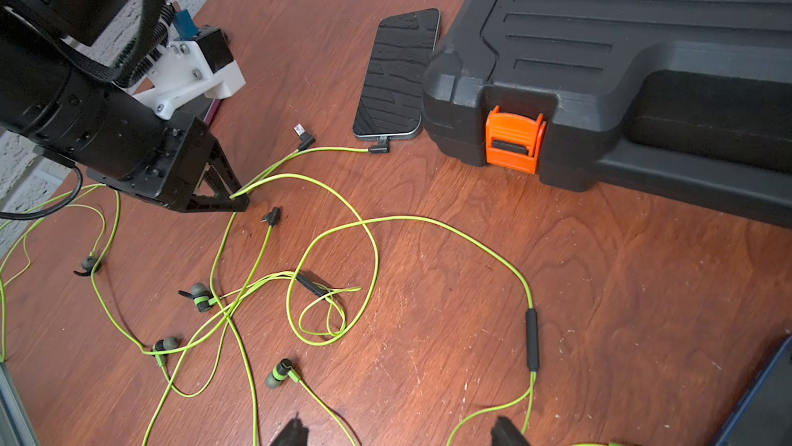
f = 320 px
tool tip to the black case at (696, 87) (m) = 0.211
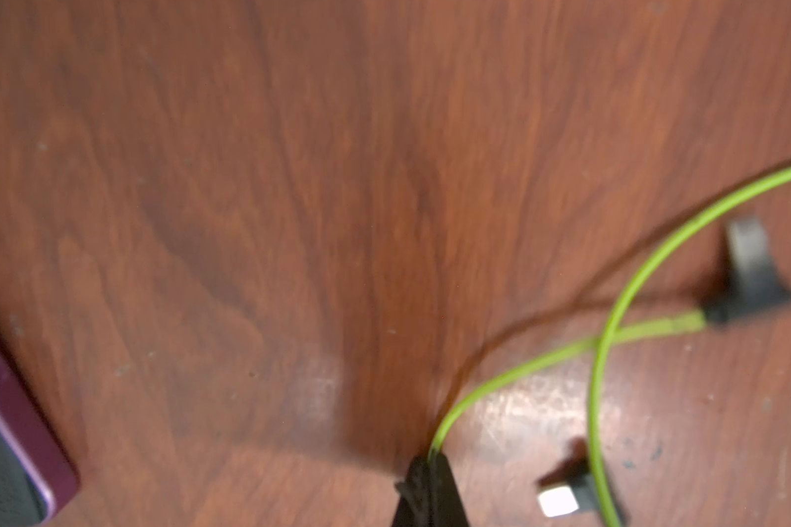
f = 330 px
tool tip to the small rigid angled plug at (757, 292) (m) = 0.092
